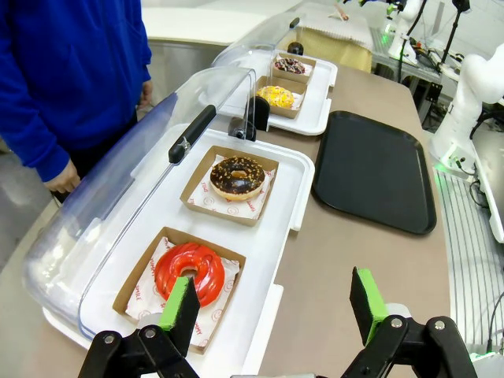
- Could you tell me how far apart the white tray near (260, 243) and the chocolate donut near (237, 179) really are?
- ~12.0 centimetres.
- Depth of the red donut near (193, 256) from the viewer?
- ~36.4 centimetres.
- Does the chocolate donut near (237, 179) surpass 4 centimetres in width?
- Yes.
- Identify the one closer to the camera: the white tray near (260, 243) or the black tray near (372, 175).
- The white tray.
